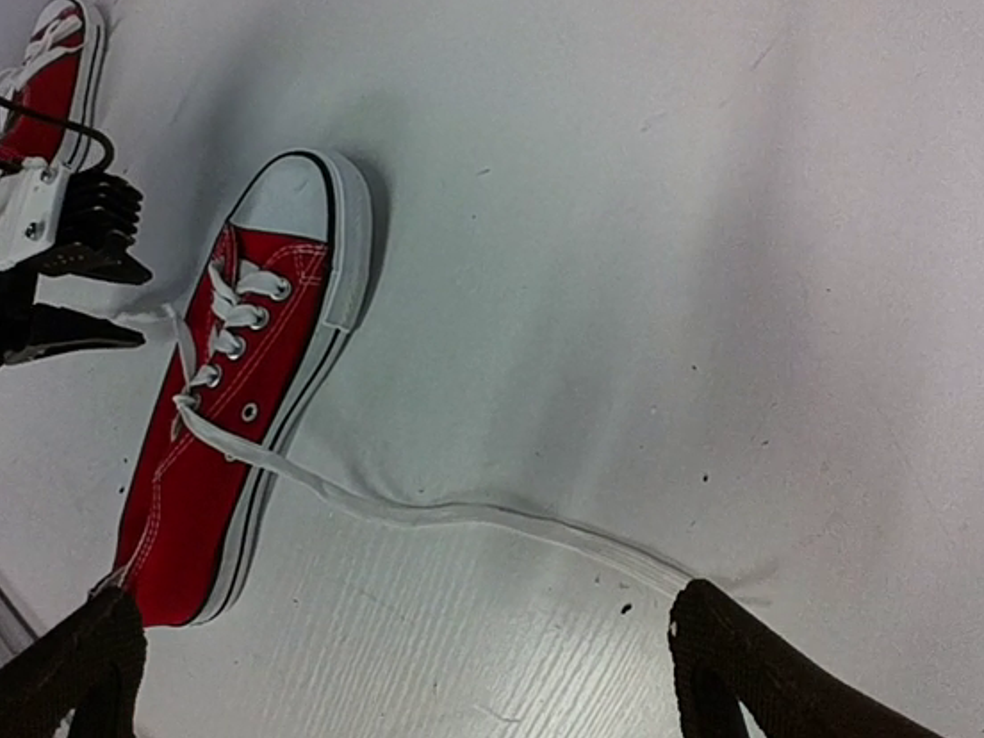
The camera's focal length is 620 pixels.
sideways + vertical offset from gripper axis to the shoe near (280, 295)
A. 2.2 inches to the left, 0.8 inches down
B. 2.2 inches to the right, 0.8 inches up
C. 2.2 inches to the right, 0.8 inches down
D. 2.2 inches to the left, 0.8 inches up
A.
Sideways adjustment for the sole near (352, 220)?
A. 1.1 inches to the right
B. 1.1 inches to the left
B.
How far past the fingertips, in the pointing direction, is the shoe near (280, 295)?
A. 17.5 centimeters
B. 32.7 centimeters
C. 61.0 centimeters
A.
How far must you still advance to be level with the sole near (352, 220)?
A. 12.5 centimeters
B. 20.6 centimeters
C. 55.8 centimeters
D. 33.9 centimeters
B.
